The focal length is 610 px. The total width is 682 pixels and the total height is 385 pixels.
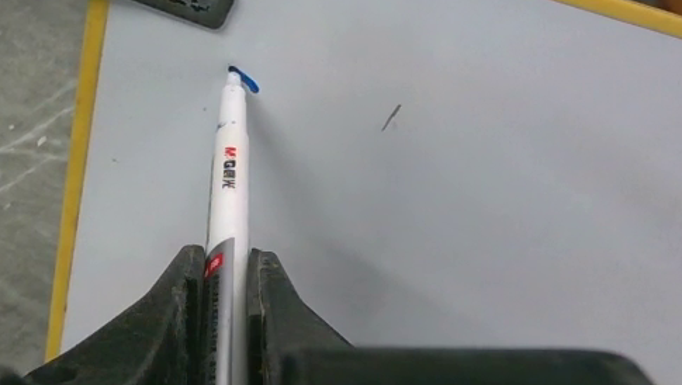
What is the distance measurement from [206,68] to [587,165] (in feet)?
0.482

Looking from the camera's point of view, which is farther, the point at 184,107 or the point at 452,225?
the point at 452,225

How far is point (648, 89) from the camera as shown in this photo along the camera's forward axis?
0.227 meters

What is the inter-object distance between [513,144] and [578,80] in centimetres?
3.0

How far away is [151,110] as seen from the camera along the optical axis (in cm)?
20.0

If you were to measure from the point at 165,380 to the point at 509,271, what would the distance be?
0.695ft

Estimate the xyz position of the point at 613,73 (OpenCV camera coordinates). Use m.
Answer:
(0.091, -0.040, 0.221)

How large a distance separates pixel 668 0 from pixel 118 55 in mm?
514

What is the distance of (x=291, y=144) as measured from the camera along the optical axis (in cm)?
21.8

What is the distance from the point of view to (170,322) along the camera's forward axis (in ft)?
0.317

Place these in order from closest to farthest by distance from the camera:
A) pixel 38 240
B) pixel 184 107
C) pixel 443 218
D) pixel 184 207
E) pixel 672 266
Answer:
pixel 184 107, pixel 184 207, pixel 443 218, pixel 672 266, pixel 38 240

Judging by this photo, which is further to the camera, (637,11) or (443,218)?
(443,218)

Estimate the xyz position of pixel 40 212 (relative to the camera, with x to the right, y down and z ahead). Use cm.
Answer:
(-18.2, 1.2, 34.8)

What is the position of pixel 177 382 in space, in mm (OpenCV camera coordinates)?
(-26, 30, 94)

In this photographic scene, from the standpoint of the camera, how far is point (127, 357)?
82 millimetres

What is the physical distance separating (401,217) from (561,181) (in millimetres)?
62

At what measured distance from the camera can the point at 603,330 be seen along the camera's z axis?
0.997ft

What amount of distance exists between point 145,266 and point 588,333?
0.682ft

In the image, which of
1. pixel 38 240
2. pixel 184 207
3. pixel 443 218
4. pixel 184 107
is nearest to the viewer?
pixel 184 107

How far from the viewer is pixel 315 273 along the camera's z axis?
0.844 ft

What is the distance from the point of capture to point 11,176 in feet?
1.137

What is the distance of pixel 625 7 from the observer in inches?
8.06

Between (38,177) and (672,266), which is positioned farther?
(38,177)
